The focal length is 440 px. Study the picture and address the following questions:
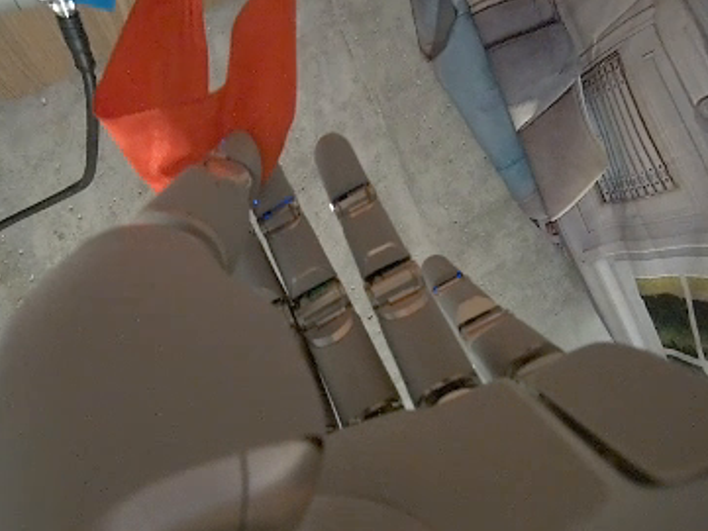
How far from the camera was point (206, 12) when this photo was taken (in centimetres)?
73.0

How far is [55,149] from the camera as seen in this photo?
0.659 metres

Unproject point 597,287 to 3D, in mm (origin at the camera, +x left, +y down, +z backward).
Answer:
(-421, 39, -827)

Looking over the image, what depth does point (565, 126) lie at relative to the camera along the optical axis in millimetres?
759

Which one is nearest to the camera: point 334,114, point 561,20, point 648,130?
point 648,130

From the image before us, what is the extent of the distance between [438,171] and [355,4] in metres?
0.307

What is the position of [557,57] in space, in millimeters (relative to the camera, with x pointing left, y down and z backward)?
(-305, -289, -737)

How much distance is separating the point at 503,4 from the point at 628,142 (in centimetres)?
27.7

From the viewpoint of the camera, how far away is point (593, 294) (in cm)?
83.4

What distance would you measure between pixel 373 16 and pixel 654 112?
461mm

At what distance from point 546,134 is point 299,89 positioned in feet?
1.374

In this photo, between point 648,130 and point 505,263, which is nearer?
point 648,130

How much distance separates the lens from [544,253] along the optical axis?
3.045ft

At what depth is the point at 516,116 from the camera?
0.797m

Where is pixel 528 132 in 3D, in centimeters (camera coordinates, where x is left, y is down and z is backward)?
(-28.6, -20.2, -79.5)

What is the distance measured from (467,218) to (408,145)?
6.74 inches

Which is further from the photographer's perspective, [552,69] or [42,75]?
[552,69]

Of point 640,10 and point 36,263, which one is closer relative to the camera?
point 640,10

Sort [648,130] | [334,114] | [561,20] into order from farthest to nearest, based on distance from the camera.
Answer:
1. [334,114]
2. [561,20]
3. [648,130]

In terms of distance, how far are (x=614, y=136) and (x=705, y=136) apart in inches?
4.90

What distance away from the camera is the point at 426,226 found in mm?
853

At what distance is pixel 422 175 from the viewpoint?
2.793ft

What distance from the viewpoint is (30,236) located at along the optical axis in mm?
645
